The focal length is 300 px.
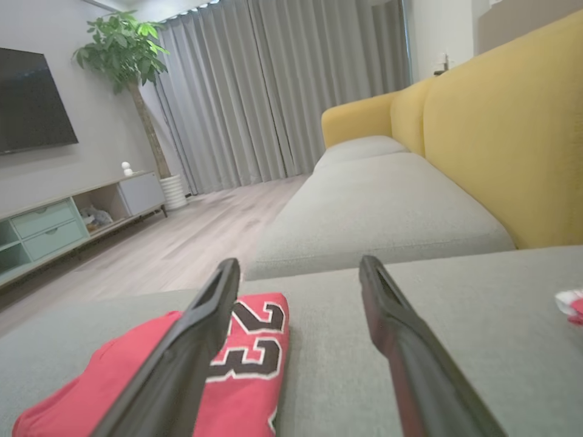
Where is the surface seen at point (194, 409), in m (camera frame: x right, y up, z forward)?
(-0.023, -0.045, 0.067)

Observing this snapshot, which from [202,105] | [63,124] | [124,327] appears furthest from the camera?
[202,105]

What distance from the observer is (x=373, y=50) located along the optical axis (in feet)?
10.669

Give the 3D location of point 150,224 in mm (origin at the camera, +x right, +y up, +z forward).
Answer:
(-1398, -59, 2974)

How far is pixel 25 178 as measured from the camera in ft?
7.093

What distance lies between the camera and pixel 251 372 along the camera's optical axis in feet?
0.719

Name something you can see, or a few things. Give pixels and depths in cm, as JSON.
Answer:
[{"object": "garment", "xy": [246, 358], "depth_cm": 23.1}]

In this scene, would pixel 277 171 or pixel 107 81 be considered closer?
pixel 107 81

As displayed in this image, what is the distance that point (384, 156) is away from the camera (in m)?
1.402

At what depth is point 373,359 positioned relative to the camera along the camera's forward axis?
0.246m

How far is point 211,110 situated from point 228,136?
0.363 metres

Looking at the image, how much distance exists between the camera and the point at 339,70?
3.371 meters

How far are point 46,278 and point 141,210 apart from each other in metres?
0.959

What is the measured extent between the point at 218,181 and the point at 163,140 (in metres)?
0.840

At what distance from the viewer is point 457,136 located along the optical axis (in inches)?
36.96

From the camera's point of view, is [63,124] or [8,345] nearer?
[8,345]

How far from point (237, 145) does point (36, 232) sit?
2.419 metres

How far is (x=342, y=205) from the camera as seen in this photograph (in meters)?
0.773
